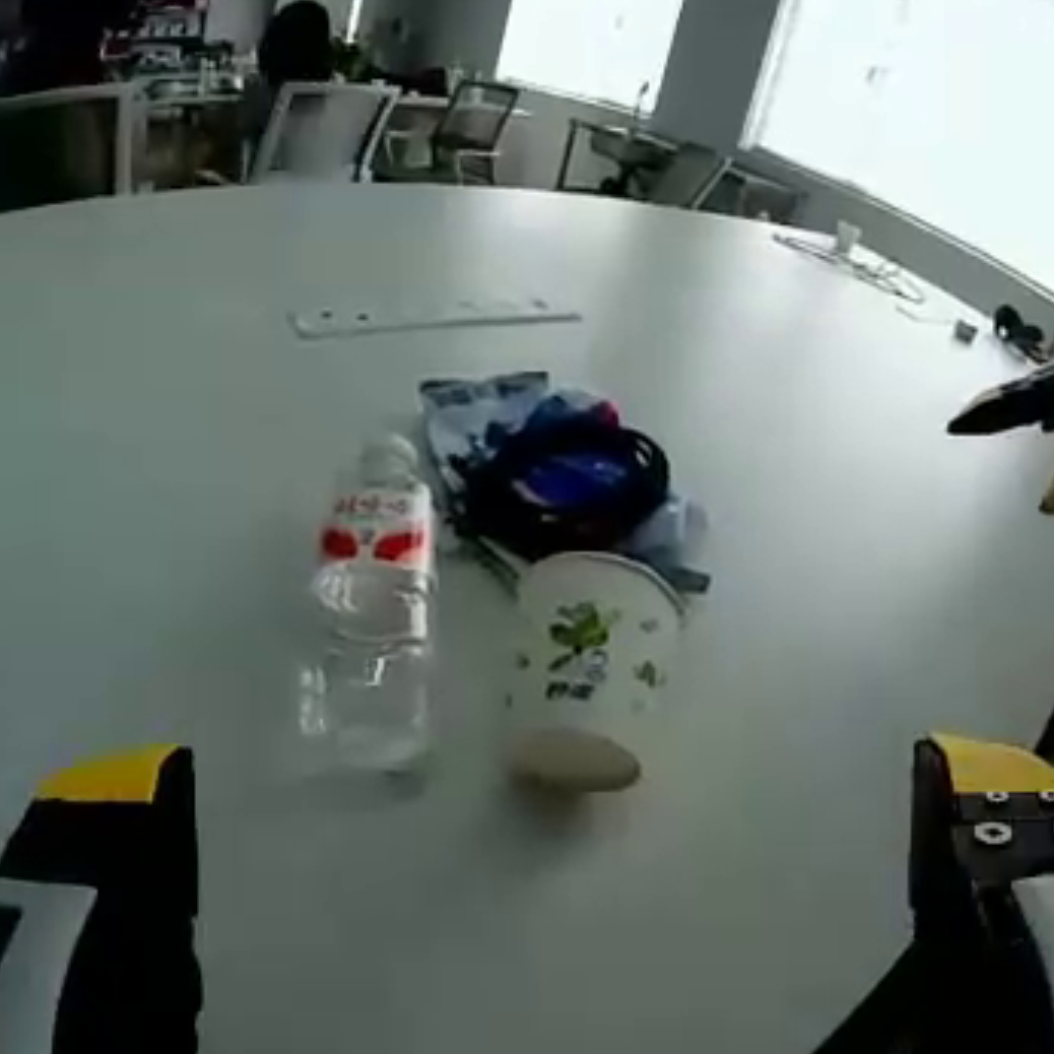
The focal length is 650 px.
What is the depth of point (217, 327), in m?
0.497
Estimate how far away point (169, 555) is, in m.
0.291
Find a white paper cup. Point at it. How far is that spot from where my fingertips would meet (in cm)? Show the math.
Where the fingertips would meet: at (542, 718), depth ≈ 12.4 cm
White paper cup: at (601, 629), depth ≈ 24.6 cm
Forward = object depth - fingertip depth = 24.6 - 12.4 = 12.2 cm
Right of the fingertips ≈ 2.1 cm
Down from the fingertips ≈ 1.1 cm
Total distance = sqrt(forward^2 + right^2 + down^2) = sqrt(12.2^2 + 2.1^2 + 1.1^2) = 12.4 cm
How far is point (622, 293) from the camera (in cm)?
78.5
